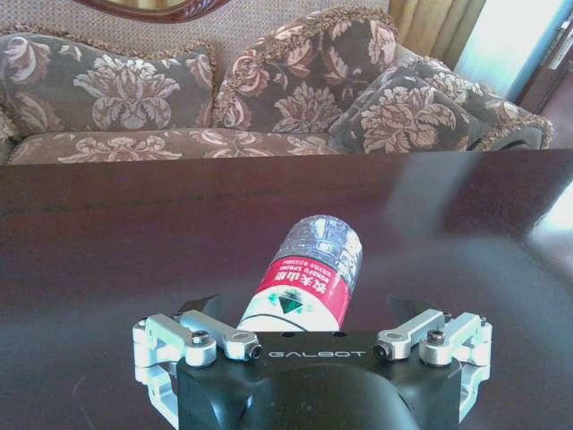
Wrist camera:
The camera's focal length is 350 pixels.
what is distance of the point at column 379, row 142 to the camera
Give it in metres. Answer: Roughly 1.17 meters.
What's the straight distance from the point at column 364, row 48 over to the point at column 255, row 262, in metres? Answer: Roughly 1.30 meters.
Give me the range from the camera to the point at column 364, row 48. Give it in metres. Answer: Roughly 1.36 meters.
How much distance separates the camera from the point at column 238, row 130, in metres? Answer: Roughly 1.33 meters.
